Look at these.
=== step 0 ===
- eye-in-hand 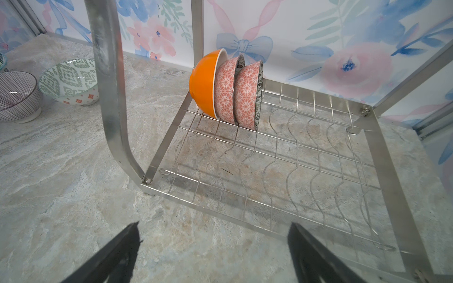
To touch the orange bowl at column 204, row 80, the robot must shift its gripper 0.5 in left, 2.1 in up and 8.2 in forward.
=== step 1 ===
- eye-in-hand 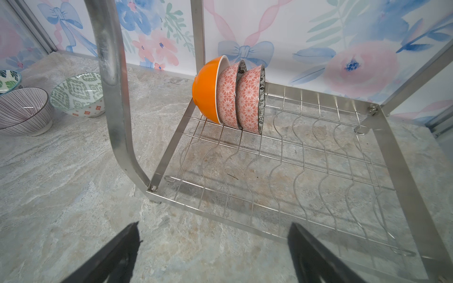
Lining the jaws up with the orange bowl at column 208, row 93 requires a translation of 0.2 in left and 1.4 in up.
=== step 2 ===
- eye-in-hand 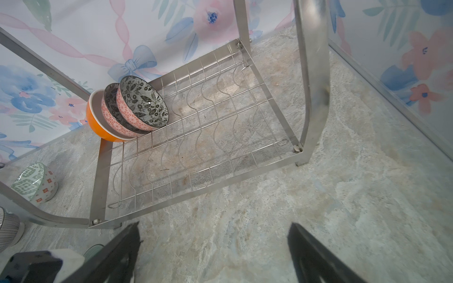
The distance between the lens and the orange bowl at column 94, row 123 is 11.8 in.
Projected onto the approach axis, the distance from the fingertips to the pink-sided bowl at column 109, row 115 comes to 8.8 in.
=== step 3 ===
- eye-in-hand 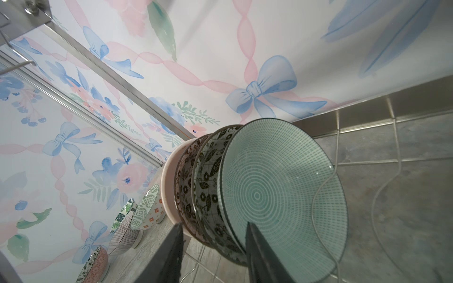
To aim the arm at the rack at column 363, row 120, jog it 6.3 in right and 1.2 in up.
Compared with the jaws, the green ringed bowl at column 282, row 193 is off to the right.
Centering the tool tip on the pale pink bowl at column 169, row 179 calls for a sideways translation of 2.0 in left.
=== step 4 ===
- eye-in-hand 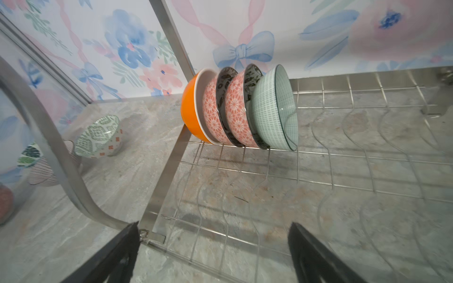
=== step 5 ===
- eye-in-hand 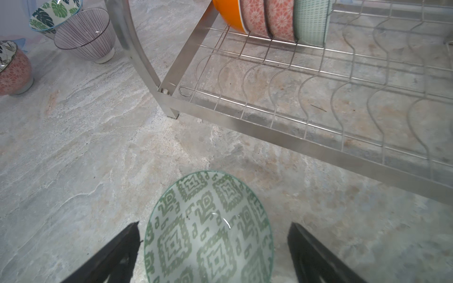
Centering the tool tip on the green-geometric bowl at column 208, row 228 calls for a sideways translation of 0.2 in left.
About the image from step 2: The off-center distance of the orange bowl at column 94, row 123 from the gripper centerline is 8.7 in left.
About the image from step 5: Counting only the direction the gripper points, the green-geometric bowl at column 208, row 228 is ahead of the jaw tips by 2.8 in.
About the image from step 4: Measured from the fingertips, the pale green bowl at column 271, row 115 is 5.4 in away.
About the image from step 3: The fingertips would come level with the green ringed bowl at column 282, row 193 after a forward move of 1.8 in.
